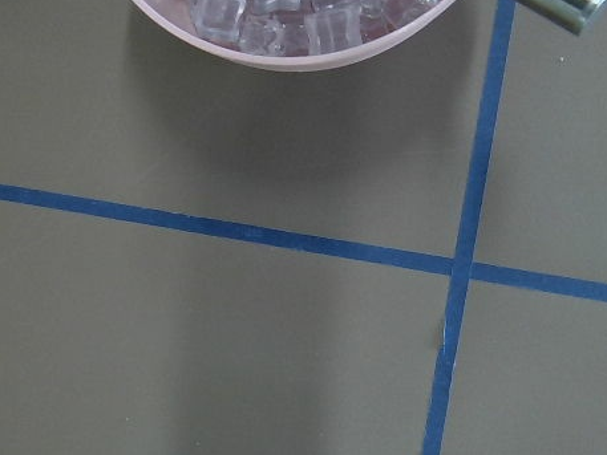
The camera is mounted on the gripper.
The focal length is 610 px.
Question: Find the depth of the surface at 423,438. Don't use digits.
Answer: Thirty-five centimetres.

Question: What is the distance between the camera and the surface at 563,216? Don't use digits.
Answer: Thirty-five centimetres.

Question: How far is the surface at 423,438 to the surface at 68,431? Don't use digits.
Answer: Twenty-one centimetres.

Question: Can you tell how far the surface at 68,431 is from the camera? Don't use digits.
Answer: Thirty-seven centimetres.

